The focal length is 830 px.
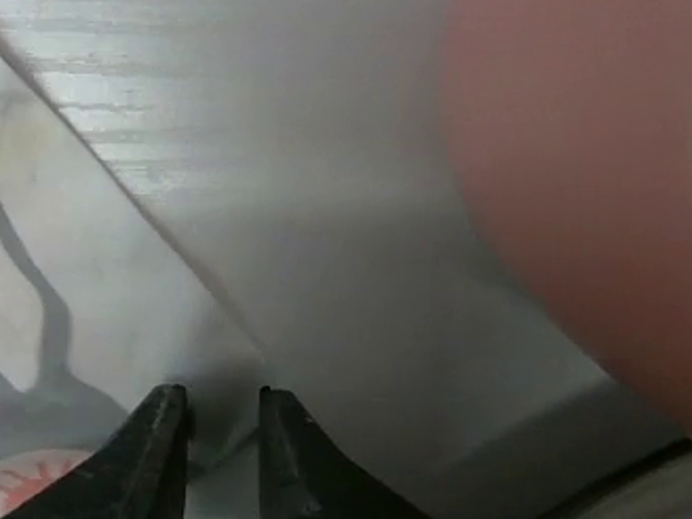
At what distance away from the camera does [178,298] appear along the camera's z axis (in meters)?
0.145

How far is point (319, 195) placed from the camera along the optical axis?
0.478 feet

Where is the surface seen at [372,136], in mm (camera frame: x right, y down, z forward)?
(4, -21, 145)

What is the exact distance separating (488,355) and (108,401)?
6.9cm

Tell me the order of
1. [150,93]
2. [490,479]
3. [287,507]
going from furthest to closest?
[490,479] → [150,93] → [287,507]

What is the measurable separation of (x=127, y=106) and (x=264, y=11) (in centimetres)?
2.8

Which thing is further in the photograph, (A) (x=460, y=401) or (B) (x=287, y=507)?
(A) (x=460, y=401)

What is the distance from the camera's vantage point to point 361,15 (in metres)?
0.142

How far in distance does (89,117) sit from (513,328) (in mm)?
84

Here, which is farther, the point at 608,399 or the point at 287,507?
the point at 608,399

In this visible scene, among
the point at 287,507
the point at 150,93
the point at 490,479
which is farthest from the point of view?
the point at 490,479

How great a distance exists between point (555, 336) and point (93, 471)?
91mm

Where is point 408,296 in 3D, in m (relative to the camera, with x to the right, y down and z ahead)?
(0.011, 0.007, 0.151)

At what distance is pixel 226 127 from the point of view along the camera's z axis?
14.1cm

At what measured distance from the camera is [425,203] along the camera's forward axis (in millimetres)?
149

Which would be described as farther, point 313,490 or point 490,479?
point 490,479

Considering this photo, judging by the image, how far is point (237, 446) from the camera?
0.152 metres

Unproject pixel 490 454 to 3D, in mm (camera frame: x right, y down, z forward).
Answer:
(26, 36, 159)

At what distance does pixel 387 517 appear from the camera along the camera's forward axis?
86 millimetres

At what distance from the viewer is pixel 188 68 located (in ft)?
0.455

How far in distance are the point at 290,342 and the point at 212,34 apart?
0.181ft

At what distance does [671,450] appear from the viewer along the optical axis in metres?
0.131

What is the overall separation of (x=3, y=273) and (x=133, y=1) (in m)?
0.052
